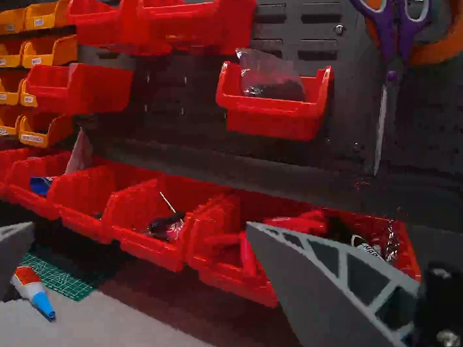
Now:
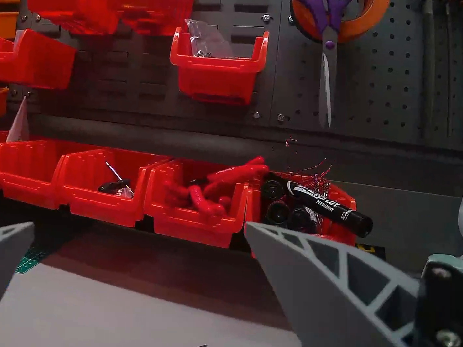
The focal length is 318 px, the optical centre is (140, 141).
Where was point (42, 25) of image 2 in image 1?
[99, 48]
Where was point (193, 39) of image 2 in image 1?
[244, 72]
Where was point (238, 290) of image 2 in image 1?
[292, 338]
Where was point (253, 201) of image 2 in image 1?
hidden
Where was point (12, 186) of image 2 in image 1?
[67, 219]
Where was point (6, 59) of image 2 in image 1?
[58, 95]
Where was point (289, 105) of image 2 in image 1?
[366, 132]
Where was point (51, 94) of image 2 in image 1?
[112, 115]
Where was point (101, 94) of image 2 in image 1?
[159, 116]
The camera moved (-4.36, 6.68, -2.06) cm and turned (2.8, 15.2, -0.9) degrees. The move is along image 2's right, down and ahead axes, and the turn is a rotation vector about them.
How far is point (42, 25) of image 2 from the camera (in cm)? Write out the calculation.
In image 1: (99, 48)
Lens distortion: small
Corrected for the turn = (99, 48) rotated by (-2.8, -15.2, 0.9) degrees = (11, 57)
Disparity in y = 57 - 25 = 32 px
Pixels from centre = 57 - 141 = -84 px
Depth = (focal length * move down - pixels from centre * move ahead) / disparity = (318 * 6.68 - (-84) * (-2.06)) / 32 = (2124.24 - 173.04) / 32 = 1951.2 / 32 = 61.0 cm
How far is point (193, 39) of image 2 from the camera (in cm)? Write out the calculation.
In image 1: (244, 72)
Lens distortion: small
Corrected for the turn = (244, 72) rotated by (-2.8, -15.2, 0.9) degrees = (157, 92)
Disparity in y = 92 - 39 = 53 px
Pixels from centre = 92 - 141 = -49 px
Depth = (focal length * move down - pixels from centre * move ahead) / disparity = (318 * 6.68 - (-49) * (-2.06)) / 53 = (2124.24 - 100.94) / 53 = 2023.3 / 53 = 38.2 cm
